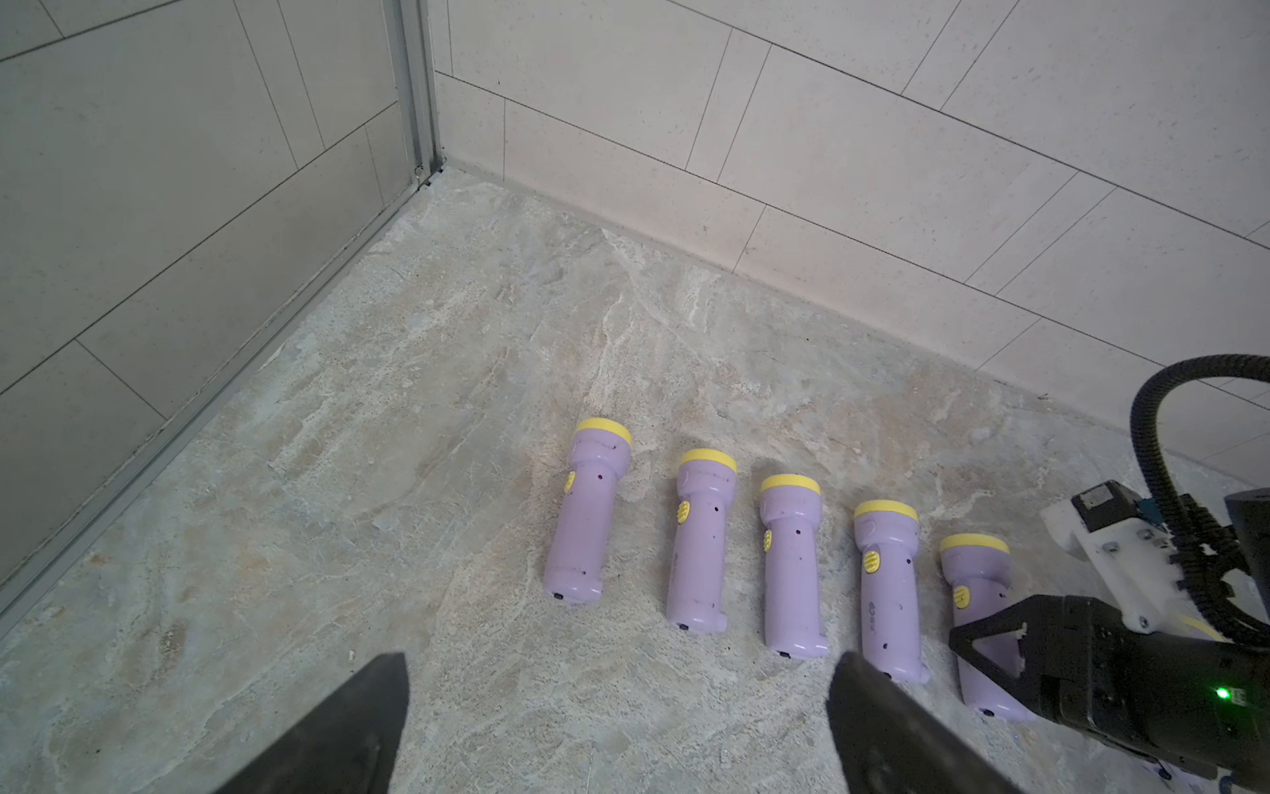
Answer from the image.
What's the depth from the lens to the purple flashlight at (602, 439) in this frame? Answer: 13 inches
